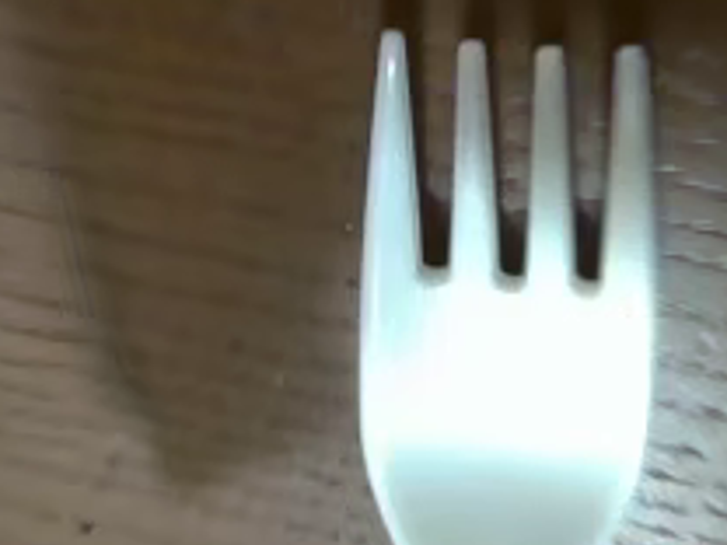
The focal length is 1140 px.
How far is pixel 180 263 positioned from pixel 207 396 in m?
0.014

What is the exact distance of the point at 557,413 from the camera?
0.311 ft

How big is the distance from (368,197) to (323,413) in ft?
0.075

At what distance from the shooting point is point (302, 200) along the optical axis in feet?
0.316

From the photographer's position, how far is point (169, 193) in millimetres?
99

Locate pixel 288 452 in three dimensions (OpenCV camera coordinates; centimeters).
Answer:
(-0.7, 1.7, 10.9)

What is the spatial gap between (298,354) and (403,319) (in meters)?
0.013

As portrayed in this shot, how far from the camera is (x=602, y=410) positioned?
94 millimetres

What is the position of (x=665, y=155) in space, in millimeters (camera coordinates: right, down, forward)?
(24, -9, 88)

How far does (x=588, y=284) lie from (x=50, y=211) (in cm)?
4.6

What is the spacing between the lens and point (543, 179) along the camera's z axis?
89 mm

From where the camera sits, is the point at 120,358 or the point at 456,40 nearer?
the point at 456,40

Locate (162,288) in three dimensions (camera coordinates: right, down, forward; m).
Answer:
(-0.017, 0.001, 0.103)

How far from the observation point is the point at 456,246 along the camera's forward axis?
0.092 m

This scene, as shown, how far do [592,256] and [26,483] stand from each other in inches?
2.41

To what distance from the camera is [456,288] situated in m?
0.092

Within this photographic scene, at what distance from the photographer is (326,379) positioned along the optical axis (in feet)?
0.343

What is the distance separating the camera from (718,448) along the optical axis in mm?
101

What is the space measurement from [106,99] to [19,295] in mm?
22
